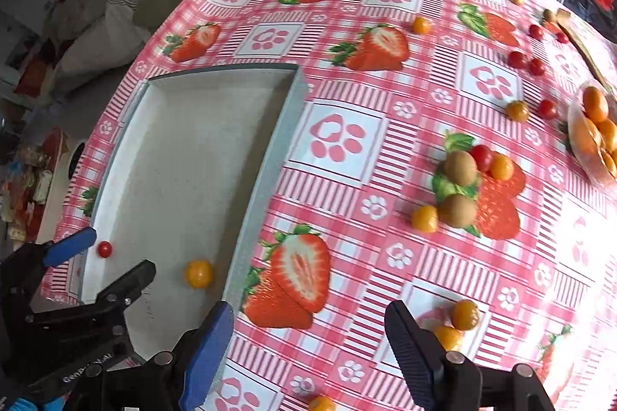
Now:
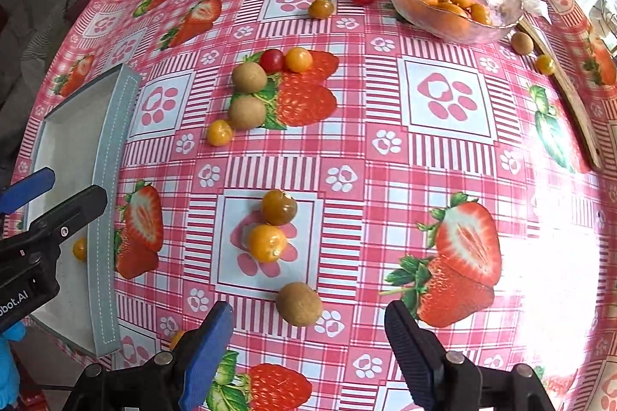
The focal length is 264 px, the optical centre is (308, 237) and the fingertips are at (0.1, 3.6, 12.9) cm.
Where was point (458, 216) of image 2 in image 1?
[561, 342]
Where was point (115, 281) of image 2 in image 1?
[237, 321]
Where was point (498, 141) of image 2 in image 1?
[599, 287]
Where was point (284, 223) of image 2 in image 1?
[465, 330]
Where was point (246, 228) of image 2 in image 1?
[425, 321]
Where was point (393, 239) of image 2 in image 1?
[522, 352]
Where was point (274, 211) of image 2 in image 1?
[465, 320]
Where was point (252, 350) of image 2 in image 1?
out of view
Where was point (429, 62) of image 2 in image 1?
[580, 204]
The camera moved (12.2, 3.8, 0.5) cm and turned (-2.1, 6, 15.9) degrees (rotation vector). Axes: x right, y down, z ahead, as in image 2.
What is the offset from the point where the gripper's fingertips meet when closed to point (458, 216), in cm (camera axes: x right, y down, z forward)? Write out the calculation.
In image 1: (561, 342)
Lens distortion: too large to triangulate
Estimated depth ≈ 15.3 cm
Right of the camera ≈ 9.9 cm
Down from the camera ≈ -1.4 cm
From the fingertips = (right, down, depth) − fingertips = (9.9, -1.4, 15.3) − (0.1, 3.6, 12.9) = (9.8, -5.0, 2.4) cm
Would closing now pinch that exact spot? no
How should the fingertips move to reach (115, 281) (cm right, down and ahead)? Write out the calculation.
In image 1: (237, 321)
Lens distortion: too large to triangulate
Estimated depth ≈ 19.9 cm
Right of the camera ≈ -18.3 cm
Down from the camera ≈ 4.1 cm
From the fingertips = (right, down, depth) − fingertips = (-18.3, 4.1, 19.9) − (0.1, 3.6, 12.9) = (-18.4, 0.5, 7.0) cm
Would closing now pinch that exact spot? no
